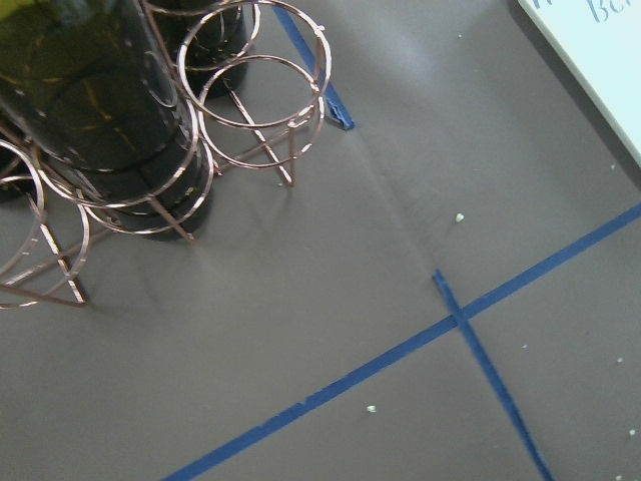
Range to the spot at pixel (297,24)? 409 mm.
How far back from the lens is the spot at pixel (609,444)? The depth is 344 mm.
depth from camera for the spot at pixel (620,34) That's 429 mm.
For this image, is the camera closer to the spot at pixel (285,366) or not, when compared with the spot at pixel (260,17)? Yes.
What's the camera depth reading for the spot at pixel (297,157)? About 378 mm.
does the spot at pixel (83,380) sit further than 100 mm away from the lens Yes.
